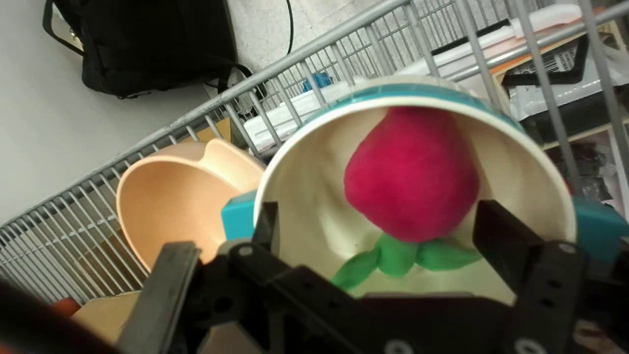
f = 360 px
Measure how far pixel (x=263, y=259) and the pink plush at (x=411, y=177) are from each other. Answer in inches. 3.0
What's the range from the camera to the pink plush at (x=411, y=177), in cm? 15.2
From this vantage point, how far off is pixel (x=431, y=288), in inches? 7.9
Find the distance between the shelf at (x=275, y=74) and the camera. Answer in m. 0.222
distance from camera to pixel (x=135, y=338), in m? 0.078
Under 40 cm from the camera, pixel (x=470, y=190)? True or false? True.
